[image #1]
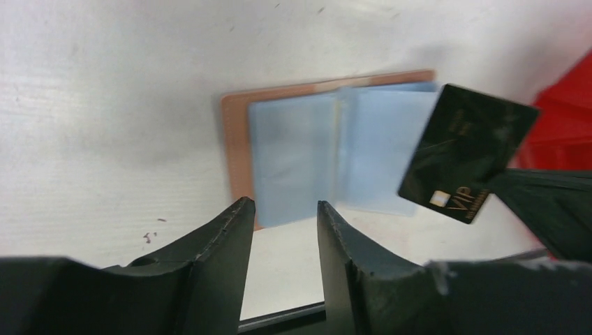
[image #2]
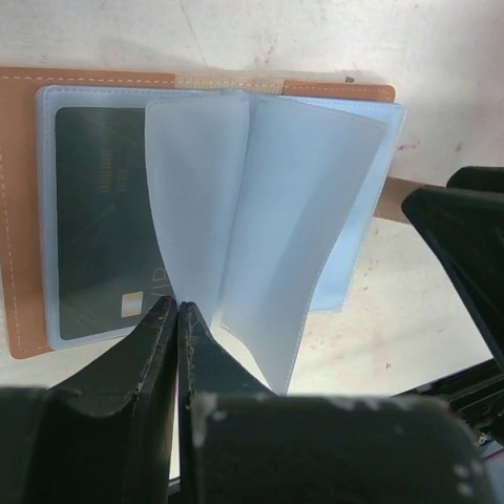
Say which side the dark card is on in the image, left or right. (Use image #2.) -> Left
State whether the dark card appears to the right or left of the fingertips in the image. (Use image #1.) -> Right
